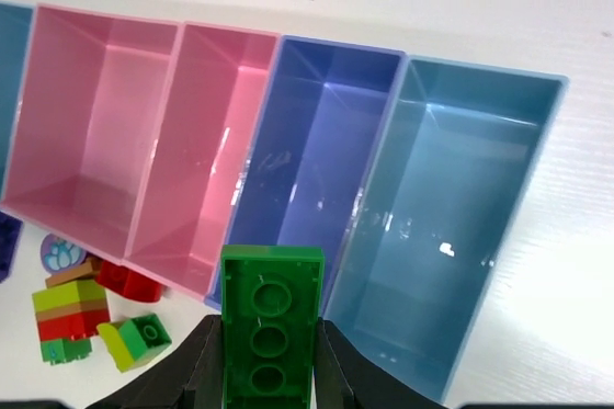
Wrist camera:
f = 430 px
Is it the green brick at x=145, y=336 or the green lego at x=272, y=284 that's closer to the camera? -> green lego
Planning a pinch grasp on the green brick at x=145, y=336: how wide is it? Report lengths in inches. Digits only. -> 1.3
